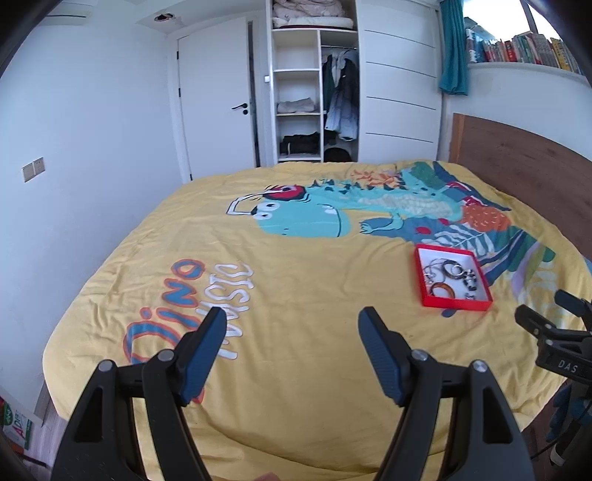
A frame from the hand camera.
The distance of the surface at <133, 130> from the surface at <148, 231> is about 137cm.
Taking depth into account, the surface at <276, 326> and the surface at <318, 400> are 18cm apart.
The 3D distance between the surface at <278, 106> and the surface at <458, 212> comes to 155cm.
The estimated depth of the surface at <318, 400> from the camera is 31cm.
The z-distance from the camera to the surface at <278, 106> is 160cm.
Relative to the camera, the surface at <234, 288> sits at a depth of 53cm.
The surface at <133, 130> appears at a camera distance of 140cm.
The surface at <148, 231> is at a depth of 81cm.
